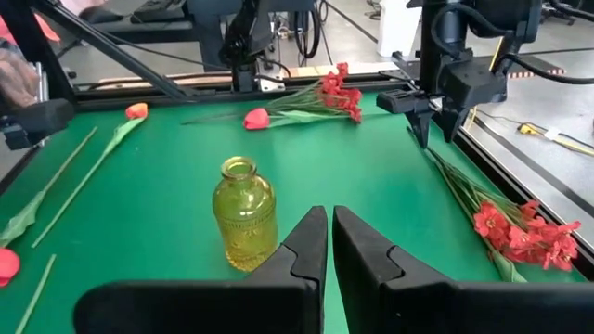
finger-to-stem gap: 0.436 m
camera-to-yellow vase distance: 0.289 m
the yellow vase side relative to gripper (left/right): Left
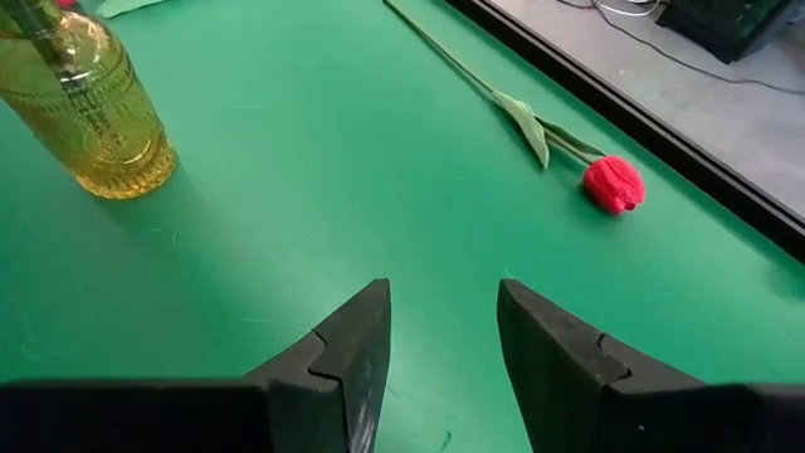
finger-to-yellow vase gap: 0.231 m
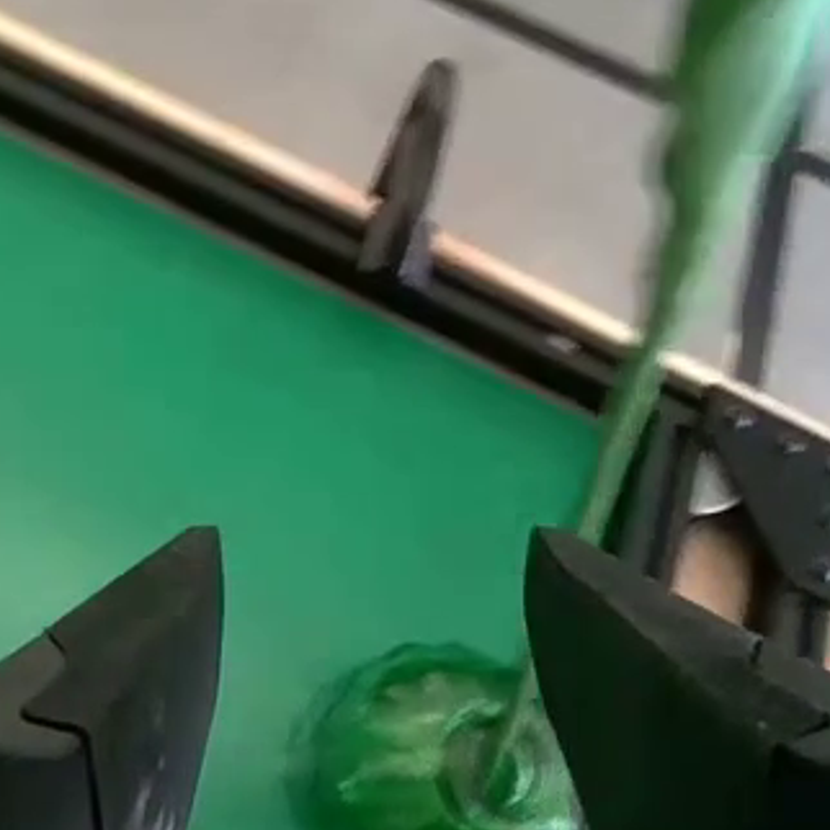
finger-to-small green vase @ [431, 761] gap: 0.129 m
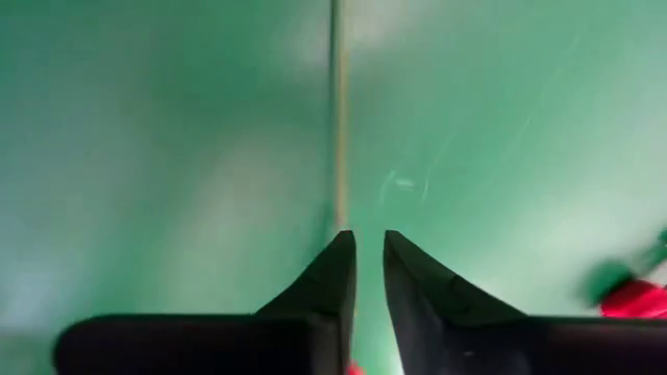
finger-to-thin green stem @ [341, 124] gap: 0.063 m
